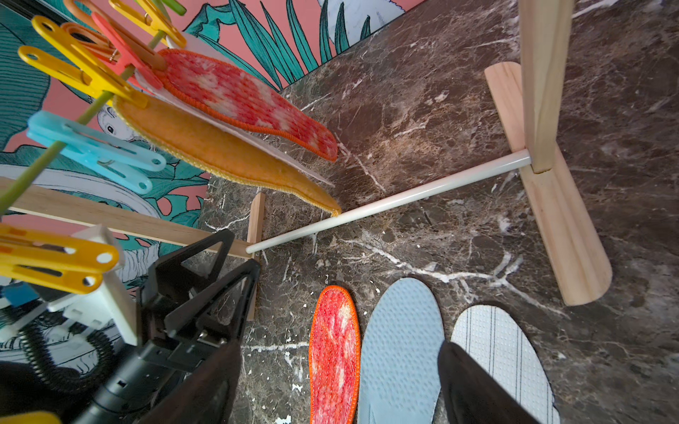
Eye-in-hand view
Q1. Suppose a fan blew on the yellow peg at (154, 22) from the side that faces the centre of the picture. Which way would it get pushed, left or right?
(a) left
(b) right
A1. a

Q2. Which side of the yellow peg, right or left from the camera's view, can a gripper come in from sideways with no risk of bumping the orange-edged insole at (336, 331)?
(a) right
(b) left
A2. b

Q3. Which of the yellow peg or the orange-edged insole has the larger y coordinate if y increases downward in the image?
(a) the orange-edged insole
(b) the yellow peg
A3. a

